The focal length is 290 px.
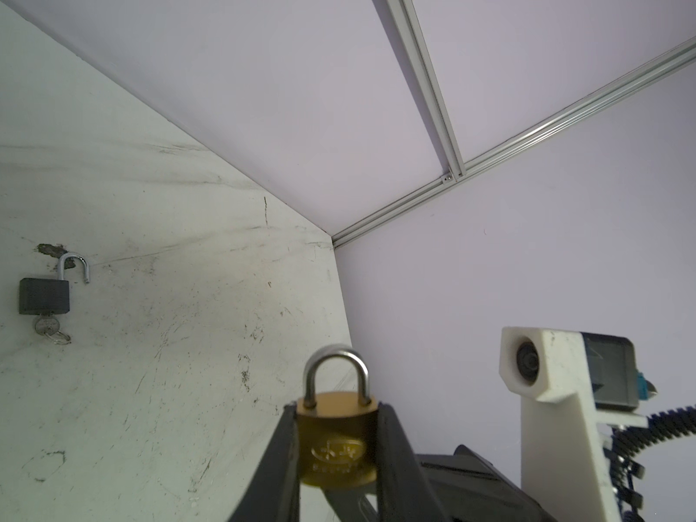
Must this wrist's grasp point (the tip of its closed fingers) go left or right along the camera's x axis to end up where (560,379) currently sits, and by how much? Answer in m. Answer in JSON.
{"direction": "right", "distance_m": 0.096}

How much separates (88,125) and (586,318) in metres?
0.867

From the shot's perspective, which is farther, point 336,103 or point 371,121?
point 371,121

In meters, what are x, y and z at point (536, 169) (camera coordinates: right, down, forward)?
(0.439, -0.200, 0.697)

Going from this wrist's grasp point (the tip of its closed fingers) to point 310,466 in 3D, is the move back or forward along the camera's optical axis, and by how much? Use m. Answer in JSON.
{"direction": "back", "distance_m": 0.025}

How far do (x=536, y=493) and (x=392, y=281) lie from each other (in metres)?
0.659

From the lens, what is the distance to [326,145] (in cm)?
61.8

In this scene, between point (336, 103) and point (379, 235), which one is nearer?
point (336, 103)

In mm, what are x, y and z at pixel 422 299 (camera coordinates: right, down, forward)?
(189, 90, 755)

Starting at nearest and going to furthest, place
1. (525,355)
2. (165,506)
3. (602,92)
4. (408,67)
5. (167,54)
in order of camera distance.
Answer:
(525,355) < (165,506) < (167,54) < (408,67) < (602,92)

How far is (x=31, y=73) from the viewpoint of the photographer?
1.039 feet

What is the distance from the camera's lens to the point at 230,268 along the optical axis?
1.554ft

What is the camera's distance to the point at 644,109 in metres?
0.625

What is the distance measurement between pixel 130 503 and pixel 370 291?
2.083ft

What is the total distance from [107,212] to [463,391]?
0.710 metres

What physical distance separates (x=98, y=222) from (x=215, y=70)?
27.9 centimetres

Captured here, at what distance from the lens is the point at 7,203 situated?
0.261 m

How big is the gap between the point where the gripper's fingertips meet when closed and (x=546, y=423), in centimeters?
11.3

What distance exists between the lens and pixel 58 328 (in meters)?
0.258

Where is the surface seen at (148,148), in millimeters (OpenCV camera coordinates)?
(-292, -155, 420)

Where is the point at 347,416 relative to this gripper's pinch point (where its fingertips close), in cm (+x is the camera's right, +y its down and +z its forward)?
(0.3, -0.9, -1.2)

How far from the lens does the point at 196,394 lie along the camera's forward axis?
35.0 centimetres

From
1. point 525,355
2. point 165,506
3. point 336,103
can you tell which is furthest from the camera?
point 336,103

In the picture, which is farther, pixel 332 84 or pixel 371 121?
pixel 371 121

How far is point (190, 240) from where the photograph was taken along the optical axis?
1.393 ft

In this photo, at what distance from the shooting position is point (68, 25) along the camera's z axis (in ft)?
1.213

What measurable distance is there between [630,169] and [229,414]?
0.847 m
